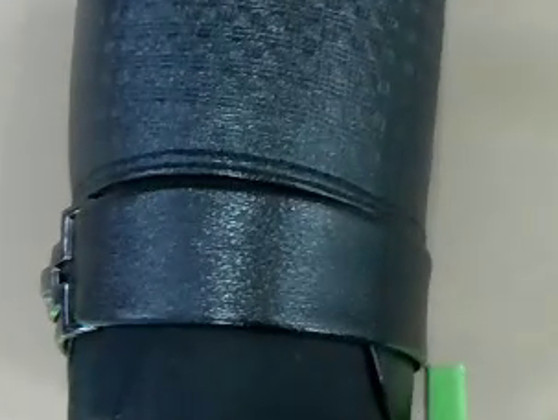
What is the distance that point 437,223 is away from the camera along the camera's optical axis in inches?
7.28

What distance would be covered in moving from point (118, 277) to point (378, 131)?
0.162 ft

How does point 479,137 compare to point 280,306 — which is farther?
point 479,137

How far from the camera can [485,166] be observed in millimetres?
176

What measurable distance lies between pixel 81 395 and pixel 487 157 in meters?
0.121

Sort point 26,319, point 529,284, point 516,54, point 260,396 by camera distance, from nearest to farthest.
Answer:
1. point 260,396
2. point 516,54
3. point 529,284
4. point 26,319

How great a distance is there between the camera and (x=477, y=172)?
17.7cm

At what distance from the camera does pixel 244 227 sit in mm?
103

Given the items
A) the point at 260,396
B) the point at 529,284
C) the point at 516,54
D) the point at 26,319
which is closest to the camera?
the point at 260,396

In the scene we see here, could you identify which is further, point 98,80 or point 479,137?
point 479,137

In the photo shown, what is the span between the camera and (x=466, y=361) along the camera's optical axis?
202mm

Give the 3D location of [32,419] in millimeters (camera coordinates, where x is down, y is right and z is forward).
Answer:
(80, -99, 243)

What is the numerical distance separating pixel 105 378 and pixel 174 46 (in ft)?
0.184

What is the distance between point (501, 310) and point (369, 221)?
103 millimetres

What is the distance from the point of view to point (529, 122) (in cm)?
16.9

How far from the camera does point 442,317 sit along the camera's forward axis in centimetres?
19.7

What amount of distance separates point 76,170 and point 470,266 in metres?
0.118

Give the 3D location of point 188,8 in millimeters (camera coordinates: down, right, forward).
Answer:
(-35, -16, 112)

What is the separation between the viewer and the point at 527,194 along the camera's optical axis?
6.97 inches

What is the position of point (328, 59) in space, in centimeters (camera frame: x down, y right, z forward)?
(-2.5, 0.8, 11.1)

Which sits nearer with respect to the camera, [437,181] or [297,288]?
[297,288]

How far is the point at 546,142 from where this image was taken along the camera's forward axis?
170 mm
